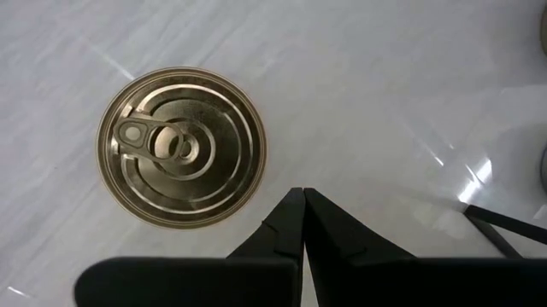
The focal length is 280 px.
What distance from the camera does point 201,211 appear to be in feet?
0.497

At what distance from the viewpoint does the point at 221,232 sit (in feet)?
0.659

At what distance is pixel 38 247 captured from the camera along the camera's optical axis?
17.1cm

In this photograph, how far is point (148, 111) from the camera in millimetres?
140

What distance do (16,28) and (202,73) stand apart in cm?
11.3

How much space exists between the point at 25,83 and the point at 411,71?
10.54 inches

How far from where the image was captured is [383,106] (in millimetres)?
224

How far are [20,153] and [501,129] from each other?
1.250ft

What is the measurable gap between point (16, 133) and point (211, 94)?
0.395 ft

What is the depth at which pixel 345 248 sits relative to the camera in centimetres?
6.2

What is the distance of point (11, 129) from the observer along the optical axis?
0.160m

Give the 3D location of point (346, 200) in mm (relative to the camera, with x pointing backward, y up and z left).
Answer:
(-226, -36, -58)

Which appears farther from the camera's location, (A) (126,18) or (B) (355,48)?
(B) (355,48)

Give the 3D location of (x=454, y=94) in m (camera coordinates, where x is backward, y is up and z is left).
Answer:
(-0.242, 0.055, -0.157)

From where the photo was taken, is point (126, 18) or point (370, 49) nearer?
point (126, 18)

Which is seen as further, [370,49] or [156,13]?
[370,49]

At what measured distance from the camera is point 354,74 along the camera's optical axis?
0.214 meters
